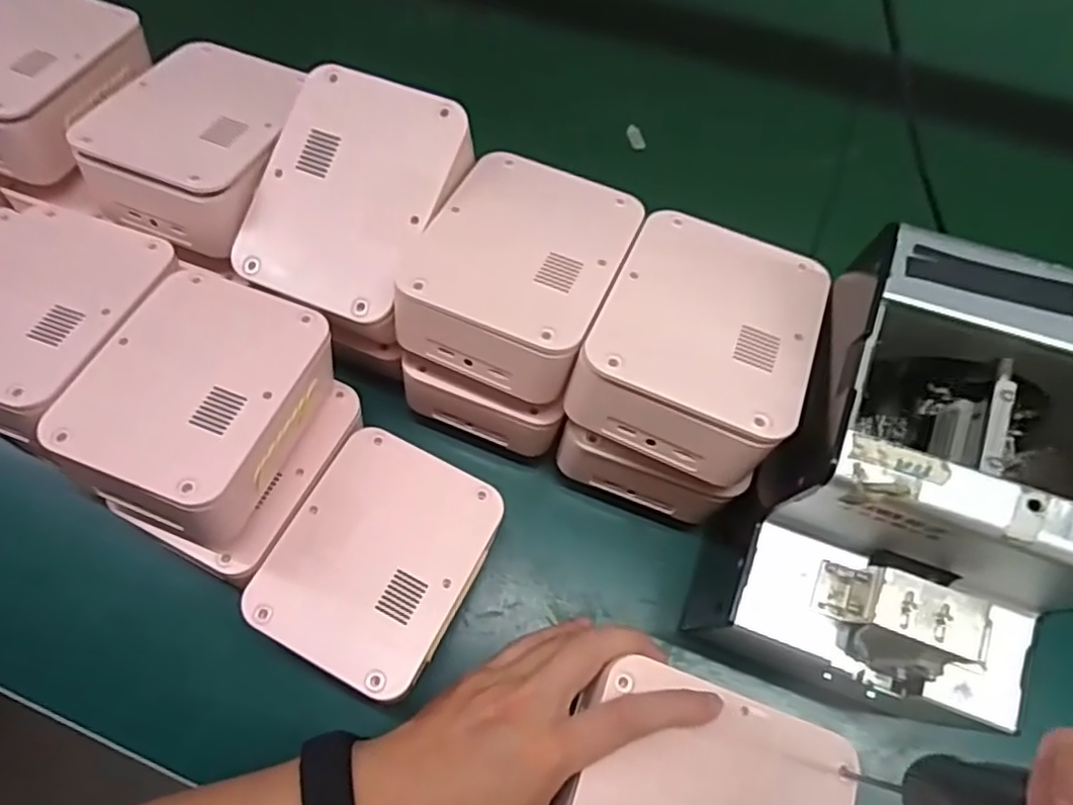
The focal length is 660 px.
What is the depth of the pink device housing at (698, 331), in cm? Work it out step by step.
Edge pixels: (753, 238), (657, 460)
Physical span ≈ 11.9 cm
Span in pixels = √((753 - 657)² + (460 - 238)²) = 242 px
Distance = focal length × physical span / span in pixels = 660 × 11.9 / 242 = 32.5 cm
